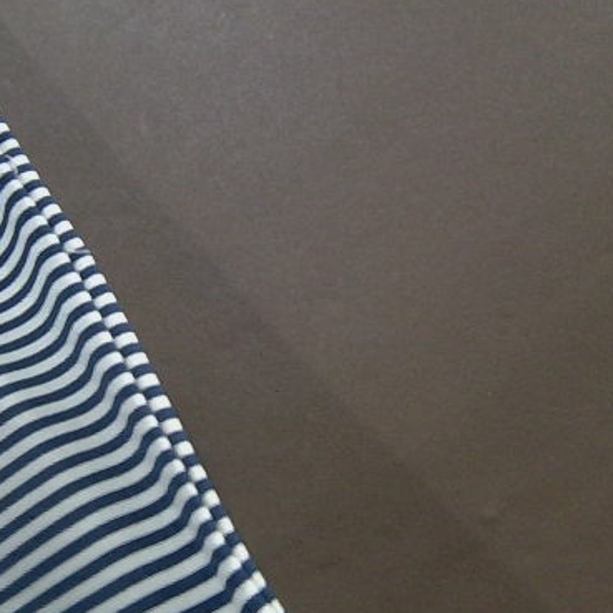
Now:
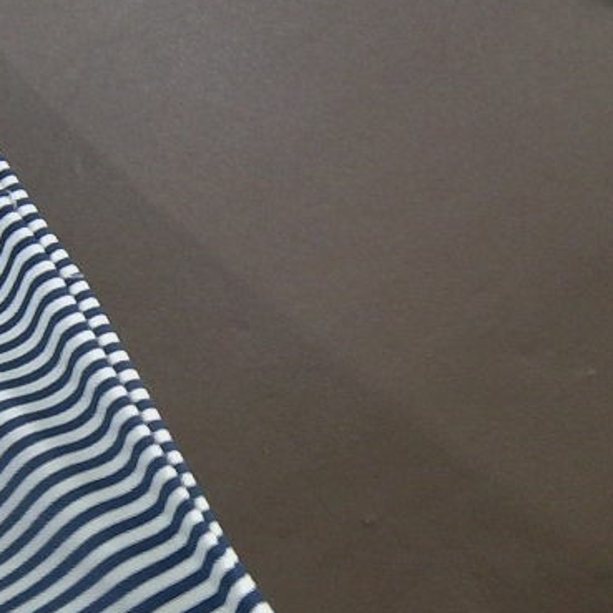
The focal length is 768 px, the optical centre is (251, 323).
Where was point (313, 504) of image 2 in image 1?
[421, 501]
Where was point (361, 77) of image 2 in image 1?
[455, 18]
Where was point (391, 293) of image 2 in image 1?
[501, 259]
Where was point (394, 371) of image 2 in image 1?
[509, 347]
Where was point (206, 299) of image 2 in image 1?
[288, 273]
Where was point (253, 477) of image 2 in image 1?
[350, 472]
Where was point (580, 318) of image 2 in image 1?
out of view
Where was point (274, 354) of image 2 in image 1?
[369, 332]
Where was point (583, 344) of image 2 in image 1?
out of view
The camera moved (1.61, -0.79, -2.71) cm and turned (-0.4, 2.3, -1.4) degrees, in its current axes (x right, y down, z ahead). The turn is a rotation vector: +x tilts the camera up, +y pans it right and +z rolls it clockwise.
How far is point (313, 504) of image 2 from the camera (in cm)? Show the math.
Same point in image 1: (421, 501)
Lens distortion: small
Corrected for the turn = (421, 501) rotated by (0.4, -2.3, 1.4) degrees = (384, 498)
Parallax in x = 384 − 313 = 71 px
Pixels from centre = 384 − 251 = 133 px
Depth = (focal length × move right − pixels from centre × move ahead) / parallax = (768 × 1.61 − 133 × (-2.71)) / 71 = (1236.48 − (-360.43)) / 71 = 1596.91 / 71 = 22.5 cm
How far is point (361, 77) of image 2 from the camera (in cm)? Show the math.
Same point in image 1: (455, 18)
Lens distortion: small
Corrected for the turn = (455, 18) rotated by (0.4, -2.3, 1.4) degrees = (430, 20)
Parallax in x = 430 − 361 = 69 px
Pixels from centre = 430 − 251 = 179 px
Depth = (focal length × move right − pixels from centre × move ahead) / parallax = (768 × 1.61 − 179 × (-2.71)) / 69 = (1236.48 − (-485.09)) / 69 = 1721.57 / 69 = 25.0 cm
